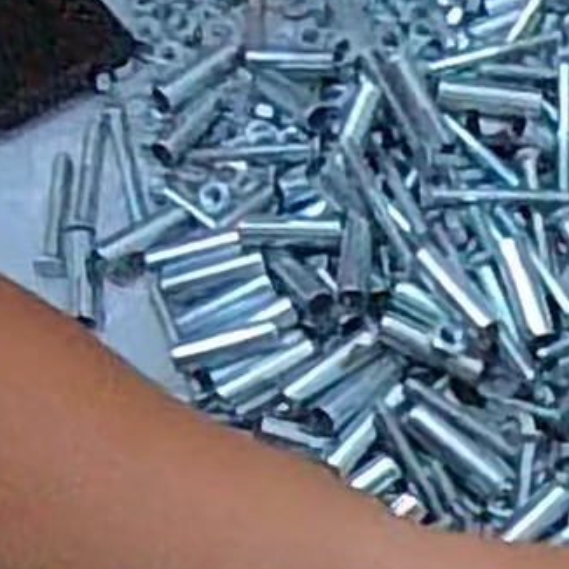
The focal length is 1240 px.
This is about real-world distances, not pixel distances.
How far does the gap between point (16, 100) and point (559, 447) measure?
26.5 centimetres

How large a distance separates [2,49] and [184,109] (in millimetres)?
89

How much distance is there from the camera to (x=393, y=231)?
459 millimetres

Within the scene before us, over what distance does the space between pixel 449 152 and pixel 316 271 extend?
68 mm

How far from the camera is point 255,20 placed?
53.8 centimetres

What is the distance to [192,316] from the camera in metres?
0.462

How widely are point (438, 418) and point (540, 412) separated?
0.126 ft

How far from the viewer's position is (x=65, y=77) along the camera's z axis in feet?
1.726

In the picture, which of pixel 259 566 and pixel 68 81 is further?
pixel 68 81

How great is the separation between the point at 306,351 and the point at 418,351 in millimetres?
40

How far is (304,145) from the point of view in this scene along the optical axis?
48.1cm

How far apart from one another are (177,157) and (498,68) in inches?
5.12

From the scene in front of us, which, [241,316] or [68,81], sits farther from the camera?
[68,81]

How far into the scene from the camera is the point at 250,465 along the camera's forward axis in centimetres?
34.0

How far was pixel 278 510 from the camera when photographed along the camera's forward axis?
328mm

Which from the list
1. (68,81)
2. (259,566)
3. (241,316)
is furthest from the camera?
(68,81)

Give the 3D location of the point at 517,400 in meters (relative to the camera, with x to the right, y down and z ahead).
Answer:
(0.082, 0.041, 0.429)

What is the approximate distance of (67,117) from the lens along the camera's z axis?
0.515 metres

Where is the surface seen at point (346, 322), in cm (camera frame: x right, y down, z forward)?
(2.2, 1.3, 44.0)

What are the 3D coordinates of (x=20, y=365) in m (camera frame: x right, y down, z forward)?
(-0.078, 0.024, 0.375)

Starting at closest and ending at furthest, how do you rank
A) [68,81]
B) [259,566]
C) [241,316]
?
[259,566]
[241,316]
[68,81]

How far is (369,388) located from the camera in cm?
43.5
